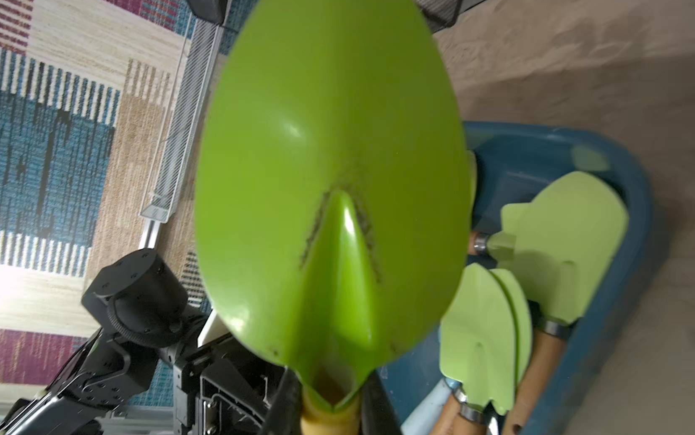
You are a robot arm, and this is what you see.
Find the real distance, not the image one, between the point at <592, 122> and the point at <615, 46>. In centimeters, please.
5.7

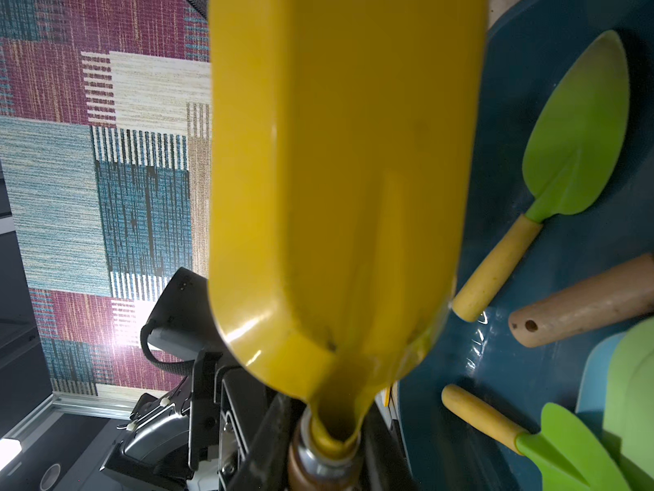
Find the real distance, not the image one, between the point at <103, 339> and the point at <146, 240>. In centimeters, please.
31.8

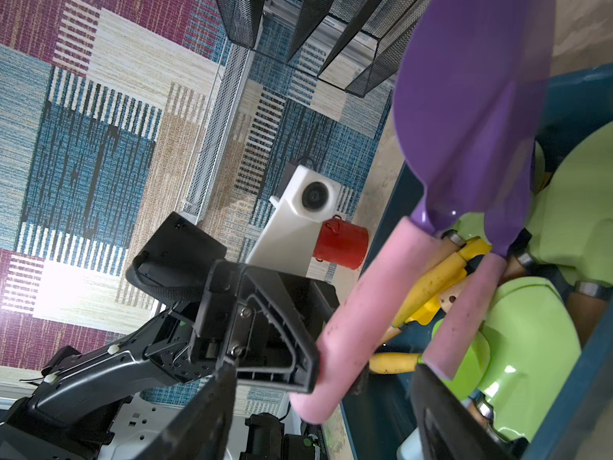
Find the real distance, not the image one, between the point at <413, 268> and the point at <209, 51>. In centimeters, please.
70.9

